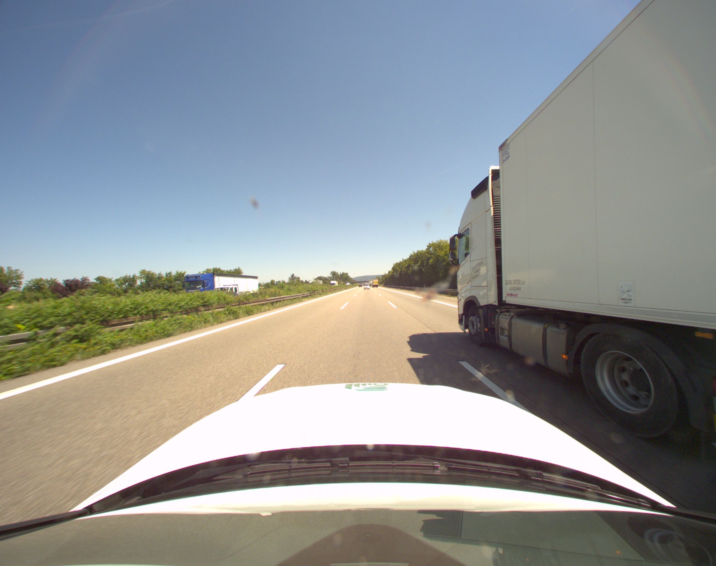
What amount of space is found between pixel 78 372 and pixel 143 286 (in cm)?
8821

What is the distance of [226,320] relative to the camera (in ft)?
38.7

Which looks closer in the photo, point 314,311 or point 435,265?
point 314,311

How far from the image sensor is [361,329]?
8.93m

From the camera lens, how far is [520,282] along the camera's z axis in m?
4.48

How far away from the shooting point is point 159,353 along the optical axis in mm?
6166

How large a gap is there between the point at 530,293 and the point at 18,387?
315 inches

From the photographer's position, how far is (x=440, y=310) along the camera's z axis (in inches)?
571

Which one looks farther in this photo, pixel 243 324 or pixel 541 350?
pixel 243 324

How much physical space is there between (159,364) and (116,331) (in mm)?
2974

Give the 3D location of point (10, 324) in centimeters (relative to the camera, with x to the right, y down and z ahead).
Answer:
(-683, 83, 519)

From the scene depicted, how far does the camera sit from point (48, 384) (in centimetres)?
436

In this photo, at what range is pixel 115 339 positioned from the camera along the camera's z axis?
21.9 feet

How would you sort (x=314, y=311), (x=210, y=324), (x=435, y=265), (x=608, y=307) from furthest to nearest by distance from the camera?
1. (x=435, y=265)
2. (x=314, y=311)
3. (x=210, y=324)
4. (x=608, y=307)

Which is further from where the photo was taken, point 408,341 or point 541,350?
point 408,341

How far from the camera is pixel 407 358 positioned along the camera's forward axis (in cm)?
546

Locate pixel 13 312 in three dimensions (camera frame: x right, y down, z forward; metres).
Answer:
(-6.90, 0.62, 5.29)

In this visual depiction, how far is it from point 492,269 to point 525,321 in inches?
52.7

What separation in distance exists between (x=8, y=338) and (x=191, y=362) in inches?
126

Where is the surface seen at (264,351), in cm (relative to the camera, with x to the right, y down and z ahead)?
(-229, 160, 622)

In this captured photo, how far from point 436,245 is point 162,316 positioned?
136 ft

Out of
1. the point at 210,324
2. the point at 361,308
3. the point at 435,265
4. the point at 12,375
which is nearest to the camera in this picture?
the point at 12,375

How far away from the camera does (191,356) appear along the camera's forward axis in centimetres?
586
